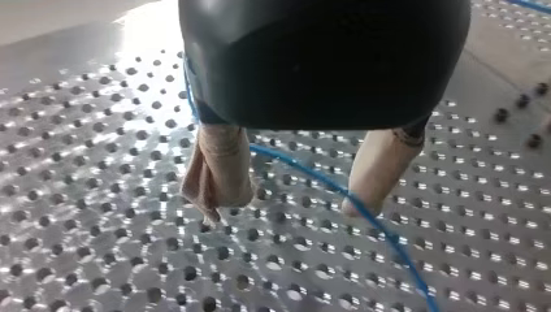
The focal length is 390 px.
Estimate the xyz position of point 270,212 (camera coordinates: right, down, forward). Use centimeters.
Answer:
(-0.5, 2.6, 23.4)

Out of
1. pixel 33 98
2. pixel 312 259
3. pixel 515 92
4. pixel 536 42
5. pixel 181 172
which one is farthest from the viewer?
pixel 536 42

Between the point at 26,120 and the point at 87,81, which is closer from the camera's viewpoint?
the point at 26,120

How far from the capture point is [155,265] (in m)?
0.21

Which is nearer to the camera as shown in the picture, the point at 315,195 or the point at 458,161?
the point at 315,195

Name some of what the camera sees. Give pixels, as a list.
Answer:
- blue cable (364, 215)

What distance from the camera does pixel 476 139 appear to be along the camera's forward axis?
288 mm

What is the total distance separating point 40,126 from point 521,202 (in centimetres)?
31.5

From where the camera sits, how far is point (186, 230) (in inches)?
8.71

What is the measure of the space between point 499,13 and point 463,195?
241 millimetres

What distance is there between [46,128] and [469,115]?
298mm

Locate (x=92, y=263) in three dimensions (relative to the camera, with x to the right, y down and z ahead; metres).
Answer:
(-0.096, 0.049, 0.204)

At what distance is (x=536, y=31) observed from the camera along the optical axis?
1.262 feet

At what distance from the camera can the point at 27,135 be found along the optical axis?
246mm

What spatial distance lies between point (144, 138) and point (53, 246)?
8.3cm

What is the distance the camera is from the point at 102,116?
0.26m

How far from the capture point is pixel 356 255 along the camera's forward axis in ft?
0.74

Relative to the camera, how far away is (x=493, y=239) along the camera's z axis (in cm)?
24.1
